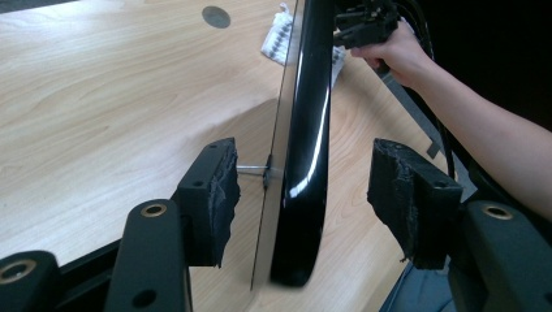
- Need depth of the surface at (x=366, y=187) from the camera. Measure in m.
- ~0.468 metres
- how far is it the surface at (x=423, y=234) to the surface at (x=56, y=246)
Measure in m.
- ~0.336 metres
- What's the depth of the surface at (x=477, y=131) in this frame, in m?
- ~0.404 metres
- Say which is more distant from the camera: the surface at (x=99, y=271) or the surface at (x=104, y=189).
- the surface at (x=104, y=189)
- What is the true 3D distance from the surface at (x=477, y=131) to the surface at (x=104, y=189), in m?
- ~0.495 metres
